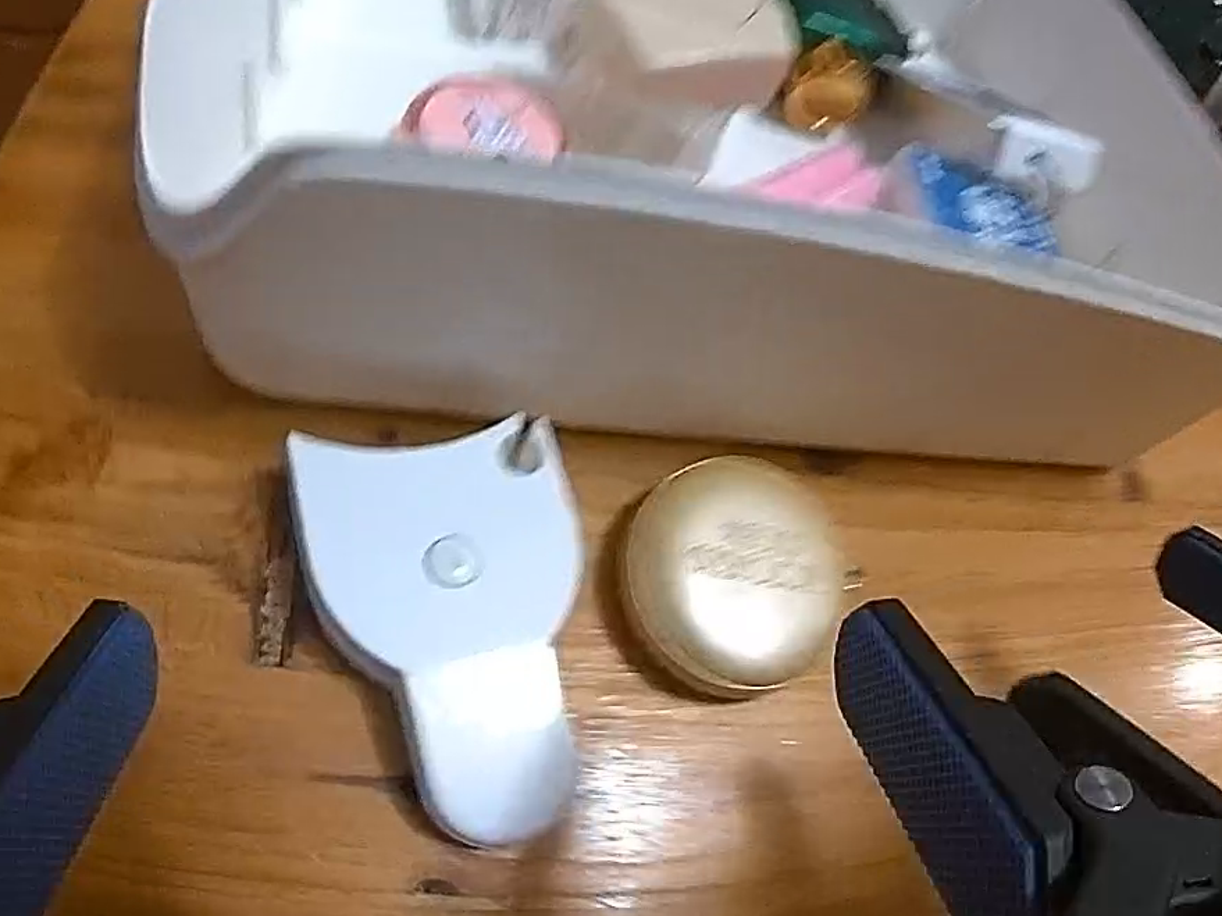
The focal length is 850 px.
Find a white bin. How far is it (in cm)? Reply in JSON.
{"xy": [695, 331], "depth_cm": 15.5}
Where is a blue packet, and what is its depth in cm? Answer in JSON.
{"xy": [973, 213], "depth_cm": 22.1}
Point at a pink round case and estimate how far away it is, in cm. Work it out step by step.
Pixel: (487, 123)
Opposite edges: (410, 108), (557, 123)
Span in pixels = √((557 − 410)² + (123 − 108)²) = 148 px
True span ≈ 4.0 cm
Depth = focal length × true span ÷ span in pixels = 850 × 4.0 ÷ 148 = 23.0 cm
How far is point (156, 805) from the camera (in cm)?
13.7
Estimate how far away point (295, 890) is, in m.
0.13
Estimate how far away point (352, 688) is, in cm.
15.7
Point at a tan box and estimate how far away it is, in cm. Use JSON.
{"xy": [688, 39], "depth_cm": 20.6}
